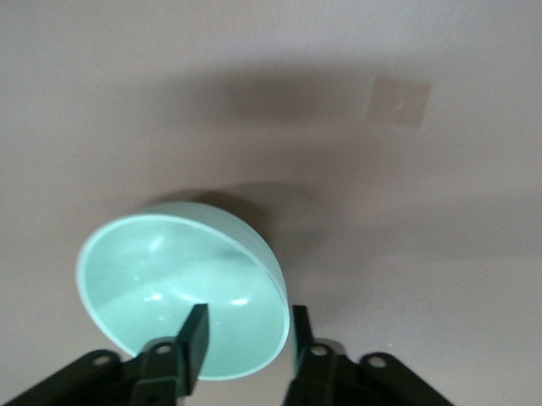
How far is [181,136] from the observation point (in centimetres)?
20.6

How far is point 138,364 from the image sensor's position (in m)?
0.113

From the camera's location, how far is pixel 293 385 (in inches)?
3.59

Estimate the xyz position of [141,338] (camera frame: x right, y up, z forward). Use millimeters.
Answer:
(-88, -90, 217)

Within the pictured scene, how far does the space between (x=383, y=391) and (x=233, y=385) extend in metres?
0.256

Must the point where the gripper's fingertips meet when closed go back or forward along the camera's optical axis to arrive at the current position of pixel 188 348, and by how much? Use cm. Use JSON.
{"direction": "back", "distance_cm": 3.9}

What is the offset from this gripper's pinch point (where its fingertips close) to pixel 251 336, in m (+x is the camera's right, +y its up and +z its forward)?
(-0.004, -0.030, 0.059)

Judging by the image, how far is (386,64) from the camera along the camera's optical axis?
17.0cm

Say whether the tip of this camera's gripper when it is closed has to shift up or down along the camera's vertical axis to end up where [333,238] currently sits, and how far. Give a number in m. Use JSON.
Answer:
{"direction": "up", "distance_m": 0.036}

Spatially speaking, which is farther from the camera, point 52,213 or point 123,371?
point 52,213

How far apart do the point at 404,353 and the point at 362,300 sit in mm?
66

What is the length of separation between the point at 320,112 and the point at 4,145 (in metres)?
0.221

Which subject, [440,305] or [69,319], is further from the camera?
[69,319]

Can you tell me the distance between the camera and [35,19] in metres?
0.187

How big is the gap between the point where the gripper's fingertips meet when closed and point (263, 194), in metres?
0.085

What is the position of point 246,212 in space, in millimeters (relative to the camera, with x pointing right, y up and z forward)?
(-19, -6, 224)

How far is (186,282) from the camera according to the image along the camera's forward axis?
241mm

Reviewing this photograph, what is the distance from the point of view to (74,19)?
0.184m

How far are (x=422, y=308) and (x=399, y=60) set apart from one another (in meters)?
0.172

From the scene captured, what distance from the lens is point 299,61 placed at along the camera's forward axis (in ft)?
0.578

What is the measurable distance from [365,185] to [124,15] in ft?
0.553

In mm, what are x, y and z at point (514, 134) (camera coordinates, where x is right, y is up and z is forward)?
(131, 38, 176)

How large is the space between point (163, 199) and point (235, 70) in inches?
4.00

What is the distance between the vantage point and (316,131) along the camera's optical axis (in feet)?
0.630

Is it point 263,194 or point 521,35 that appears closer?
point 521,35

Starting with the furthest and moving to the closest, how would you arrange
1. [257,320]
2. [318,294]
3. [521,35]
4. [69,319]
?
1. [69,319]
2. [318,294]
3. [257,320]
4. [521,35]

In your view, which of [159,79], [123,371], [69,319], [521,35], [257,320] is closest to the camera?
[123,371]
